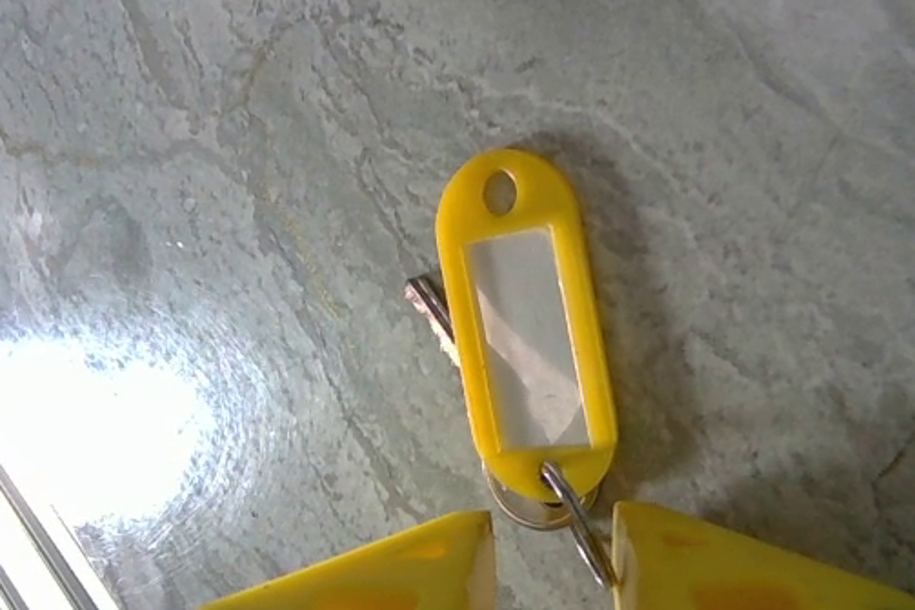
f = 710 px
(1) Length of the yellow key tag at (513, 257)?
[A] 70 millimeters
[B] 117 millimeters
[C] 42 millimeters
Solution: C
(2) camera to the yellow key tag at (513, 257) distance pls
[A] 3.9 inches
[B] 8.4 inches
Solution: A
